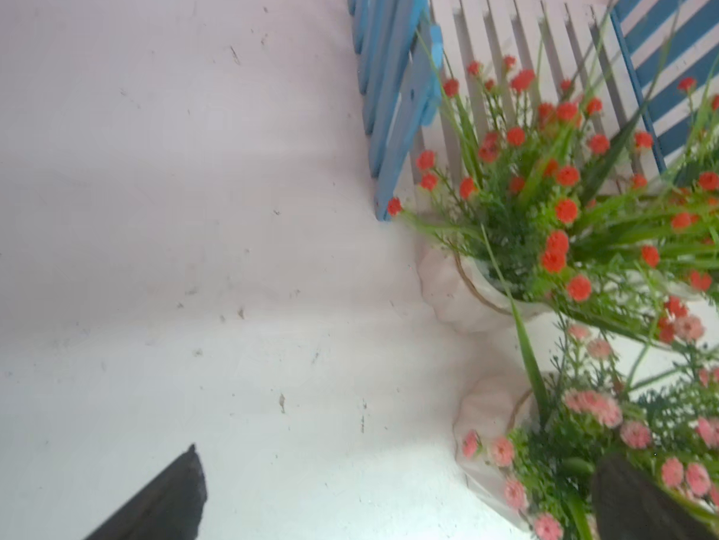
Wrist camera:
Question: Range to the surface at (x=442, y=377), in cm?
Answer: That's 29.6 cm.

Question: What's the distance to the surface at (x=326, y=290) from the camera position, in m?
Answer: Maybe 0.296 m.

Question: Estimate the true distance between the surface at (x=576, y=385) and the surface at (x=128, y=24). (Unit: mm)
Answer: Somewhere around 387 mm.

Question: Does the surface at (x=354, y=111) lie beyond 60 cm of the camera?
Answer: no

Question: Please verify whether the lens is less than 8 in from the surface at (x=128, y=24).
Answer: no

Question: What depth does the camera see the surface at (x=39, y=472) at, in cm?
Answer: It's 24.7 cm away.

